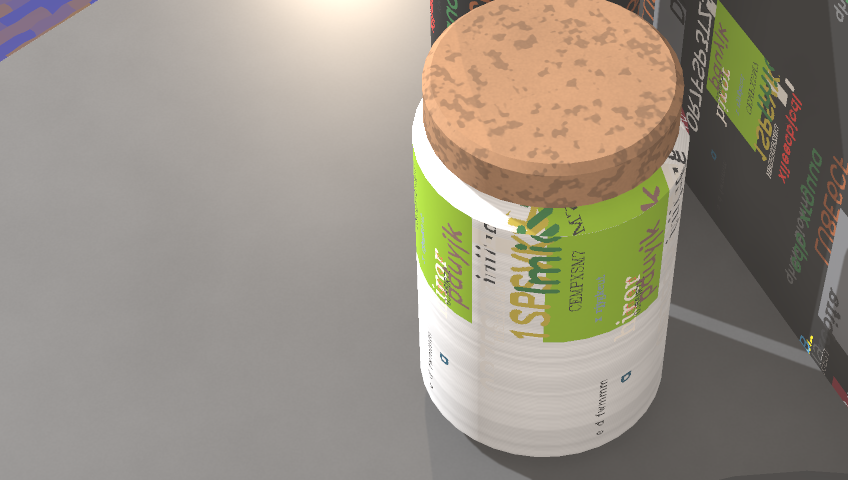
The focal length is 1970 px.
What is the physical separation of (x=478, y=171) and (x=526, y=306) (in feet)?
0.141

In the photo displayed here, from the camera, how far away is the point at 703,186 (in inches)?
23.29

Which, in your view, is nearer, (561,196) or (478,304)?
(561,196)

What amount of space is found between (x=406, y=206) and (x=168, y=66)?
0.100 meters

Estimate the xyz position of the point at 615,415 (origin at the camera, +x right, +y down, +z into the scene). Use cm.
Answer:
(5.1, 4.7, 52.7)

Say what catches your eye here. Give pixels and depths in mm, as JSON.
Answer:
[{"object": "jar", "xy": [547, 221], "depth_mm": 463}]

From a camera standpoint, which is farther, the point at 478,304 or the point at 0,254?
the point at 0,254

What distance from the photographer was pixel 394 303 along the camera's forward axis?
575mm

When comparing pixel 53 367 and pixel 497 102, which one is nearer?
pixel 497 102

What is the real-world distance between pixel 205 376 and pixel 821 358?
17.4 centimetres

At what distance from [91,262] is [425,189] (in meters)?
0.149

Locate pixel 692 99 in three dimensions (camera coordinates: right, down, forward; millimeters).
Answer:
(79, -41, 578)

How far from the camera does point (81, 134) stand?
0.623m

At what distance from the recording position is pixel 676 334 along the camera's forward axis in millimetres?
566

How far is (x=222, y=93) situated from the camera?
63.4 cm

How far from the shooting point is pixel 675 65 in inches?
18.56

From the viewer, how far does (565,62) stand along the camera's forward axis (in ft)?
1.550

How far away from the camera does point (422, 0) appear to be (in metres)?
0.661
